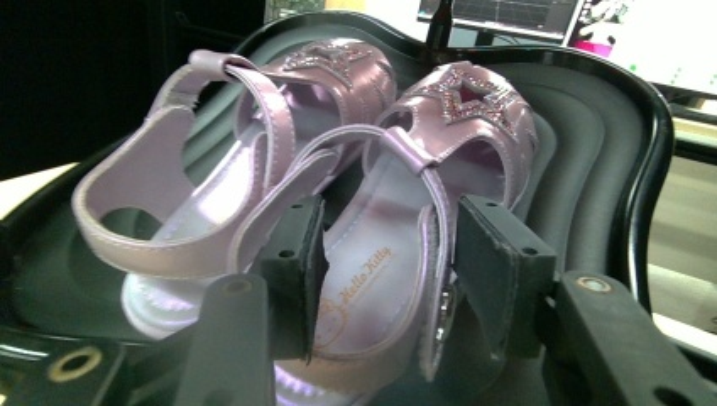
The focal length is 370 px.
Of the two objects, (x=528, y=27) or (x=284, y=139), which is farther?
(x=528, y=27)

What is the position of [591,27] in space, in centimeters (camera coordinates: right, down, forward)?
(82.9, -62.0, 129.4)

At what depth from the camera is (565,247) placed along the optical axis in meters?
0.16

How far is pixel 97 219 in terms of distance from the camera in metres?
0.11

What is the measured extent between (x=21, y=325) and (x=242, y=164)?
0.336 ft

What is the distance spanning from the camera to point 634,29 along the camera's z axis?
123.8cm

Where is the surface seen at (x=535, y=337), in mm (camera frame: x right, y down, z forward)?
(37, 28, 77)

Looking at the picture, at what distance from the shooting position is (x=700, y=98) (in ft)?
4.05

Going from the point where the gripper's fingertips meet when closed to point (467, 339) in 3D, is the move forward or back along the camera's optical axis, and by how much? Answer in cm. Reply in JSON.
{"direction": "forward", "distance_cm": 2.4}

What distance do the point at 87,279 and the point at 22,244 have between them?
0.136ft

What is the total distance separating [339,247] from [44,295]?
127 millimetres

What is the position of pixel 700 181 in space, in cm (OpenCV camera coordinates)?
(106.8, -6.4, 113.6)

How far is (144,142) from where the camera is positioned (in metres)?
0.14

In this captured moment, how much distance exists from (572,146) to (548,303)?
16.0cm

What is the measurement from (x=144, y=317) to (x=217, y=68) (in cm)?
9.3

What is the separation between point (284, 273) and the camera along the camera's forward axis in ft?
0.24

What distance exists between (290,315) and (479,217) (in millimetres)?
51

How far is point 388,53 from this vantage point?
0.26 metres

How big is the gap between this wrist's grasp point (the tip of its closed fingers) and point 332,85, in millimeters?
86

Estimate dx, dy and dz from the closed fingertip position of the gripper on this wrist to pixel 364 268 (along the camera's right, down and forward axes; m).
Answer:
(-0.006, 0.017, 0.021)

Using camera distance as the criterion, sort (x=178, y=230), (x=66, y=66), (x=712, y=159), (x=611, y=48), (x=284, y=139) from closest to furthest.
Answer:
(x=284, y=139) → (x=178, y=230) → (x=712, y=159) → (x=66, y=66) → (x=611, y=48)

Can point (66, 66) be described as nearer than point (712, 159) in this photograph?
No

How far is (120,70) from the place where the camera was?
4.204 feet

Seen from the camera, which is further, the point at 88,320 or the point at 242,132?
the point at 242,132

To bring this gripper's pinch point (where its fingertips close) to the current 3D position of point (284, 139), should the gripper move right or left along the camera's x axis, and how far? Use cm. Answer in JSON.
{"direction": "left", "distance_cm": 3.5}

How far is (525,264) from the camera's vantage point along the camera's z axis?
0.07 m

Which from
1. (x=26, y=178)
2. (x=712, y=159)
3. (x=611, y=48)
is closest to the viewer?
(x=26, y=178)
